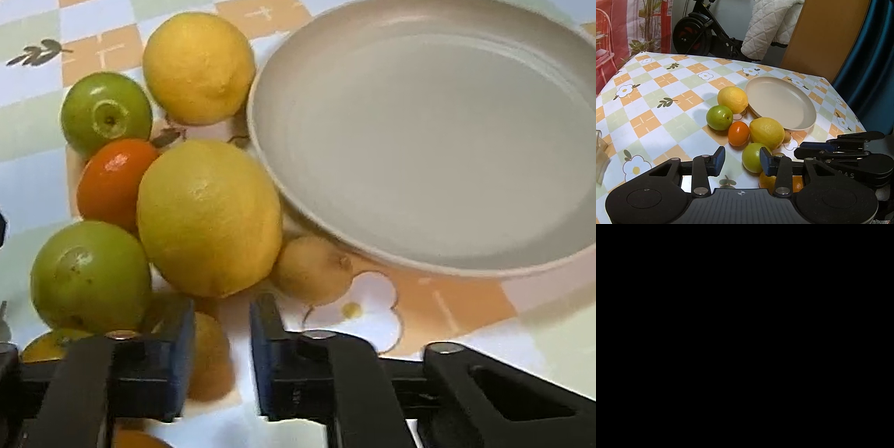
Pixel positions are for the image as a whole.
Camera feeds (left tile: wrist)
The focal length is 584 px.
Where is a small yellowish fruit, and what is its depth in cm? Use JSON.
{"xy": [311, 267], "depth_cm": 20.7}
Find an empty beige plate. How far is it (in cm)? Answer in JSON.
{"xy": [451, 126], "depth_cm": 27.0}
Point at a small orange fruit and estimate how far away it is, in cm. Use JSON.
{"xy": [116, 181], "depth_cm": 24.2}
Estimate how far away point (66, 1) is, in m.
0.431
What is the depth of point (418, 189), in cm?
24.8
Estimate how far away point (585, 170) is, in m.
0.235
